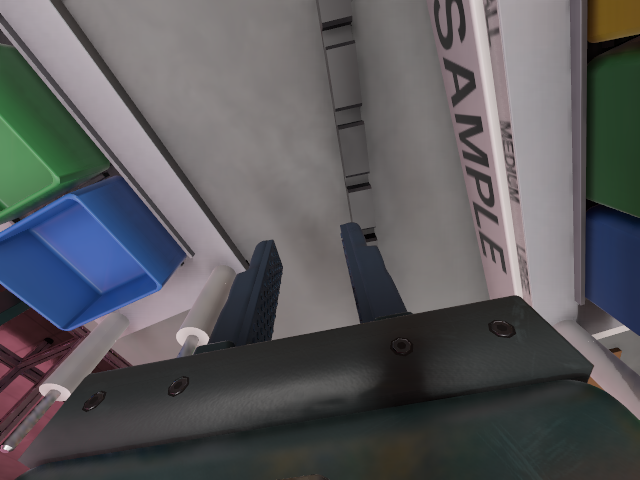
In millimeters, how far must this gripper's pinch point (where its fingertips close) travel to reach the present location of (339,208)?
90

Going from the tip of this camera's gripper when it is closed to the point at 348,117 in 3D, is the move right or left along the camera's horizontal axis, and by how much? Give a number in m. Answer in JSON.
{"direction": "right", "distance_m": 0.026}

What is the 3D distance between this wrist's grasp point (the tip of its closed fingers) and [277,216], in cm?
9.2

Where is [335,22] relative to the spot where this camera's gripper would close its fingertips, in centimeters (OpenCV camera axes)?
(1.5, -13.2, 0.4)

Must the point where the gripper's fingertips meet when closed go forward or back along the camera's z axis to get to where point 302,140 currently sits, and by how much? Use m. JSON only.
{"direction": "forward", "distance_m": 0.054}

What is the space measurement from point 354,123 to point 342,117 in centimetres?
1.2

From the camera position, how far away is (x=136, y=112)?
189mm

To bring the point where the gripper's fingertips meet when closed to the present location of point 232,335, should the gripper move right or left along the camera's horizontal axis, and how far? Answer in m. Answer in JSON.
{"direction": "left", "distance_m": 0.023}

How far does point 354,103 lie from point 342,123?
0.059ft

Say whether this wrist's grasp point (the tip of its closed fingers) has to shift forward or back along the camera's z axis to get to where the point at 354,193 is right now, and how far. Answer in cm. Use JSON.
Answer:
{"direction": "forward", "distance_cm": 5.2}

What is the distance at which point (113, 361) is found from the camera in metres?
1.279

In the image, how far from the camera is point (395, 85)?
19.1 cm

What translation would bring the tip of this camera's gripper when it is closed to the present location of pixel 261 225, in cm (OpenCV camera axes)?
(-4.7, -1.7, 8.6)

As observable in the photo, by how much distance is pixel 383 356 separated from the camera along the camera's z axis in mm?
55

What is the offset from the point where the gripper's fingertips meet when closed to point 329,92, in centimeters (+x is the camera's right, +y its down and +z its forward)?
(1.2, -11.0, 3.9)

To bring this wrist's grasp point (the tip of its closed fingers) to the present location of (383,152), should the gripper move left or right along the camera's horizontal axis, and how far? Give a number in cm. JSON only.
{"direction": "right", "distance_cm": 5.6}

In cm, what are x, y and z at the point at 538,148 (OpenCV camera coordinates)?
(12.6, -5.3, 15.4)

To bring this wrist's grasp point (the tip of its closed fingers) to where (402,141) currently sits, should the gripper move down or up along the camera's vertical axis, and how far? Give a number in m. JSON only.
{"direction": "up", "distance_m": 0.081}

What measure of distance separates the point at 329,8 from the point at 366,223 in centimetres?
13.9

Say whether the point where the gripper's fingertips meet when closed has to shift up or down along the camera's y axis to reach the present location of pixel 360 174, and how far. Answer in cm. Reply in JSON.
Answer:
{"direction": "up", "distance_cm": 5.3}
